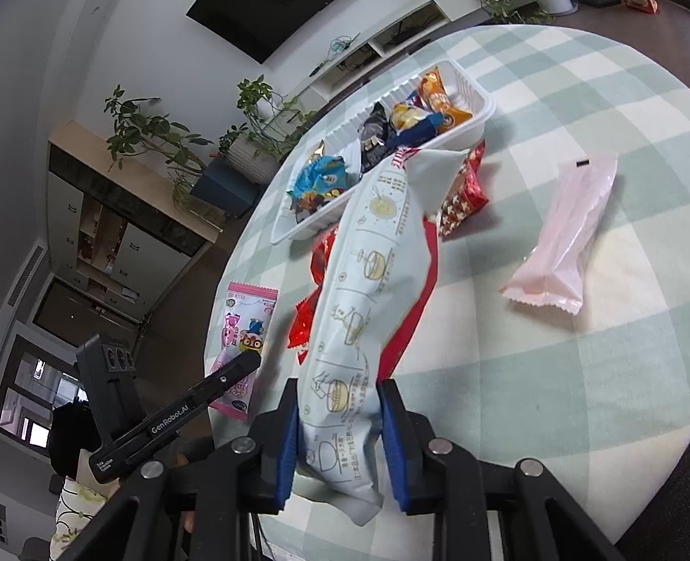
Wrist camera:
Checking: how far is the pale pink translucent packet near [561, 237] from the long white noodle packet near [364, 302]?
(A) 4.1 inches (B) 2.2 inches
(A) 4.1 inches
is the long white noodle packet near [364, 302] nearer to camera compared to pixel [115, 185]
(A) Yes (B) No
(A) Yes
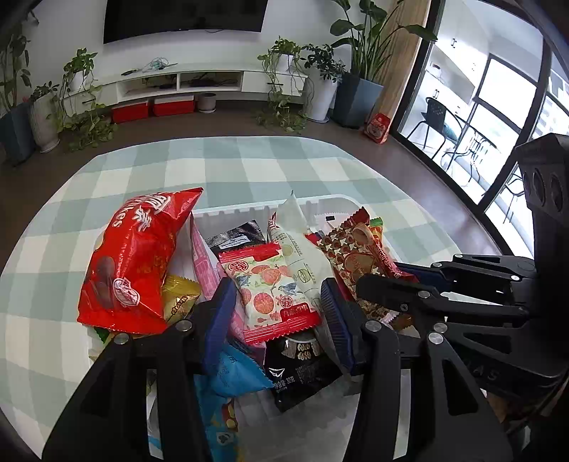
Checking: how far is the blue packet near [238, 373] from the big red bag near [131, 263]?
(A) 6.2 inches (B) 3.2 inches
(B) 3.2 inches
is the black packet near [299, 369] nearer to camera compared to the blue packet near [238, 373]
(A) No (B) Yes
(A) No
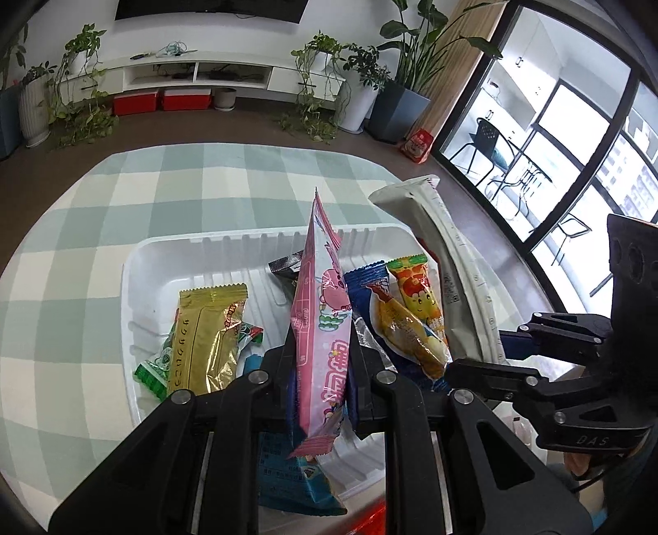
Checking: how far is the white tray near [136, 296] from the pink packet near [321, 329]?
(A) 4.9 inches (B) 25.2 inches (C) 14.6 inches (D) 8.5 inches
(A) 4.9 inches
is the white tray near [136, 296] nearer to camera compared to the pink packet near [321, 329]
(A) No (B) Yes
(A) No
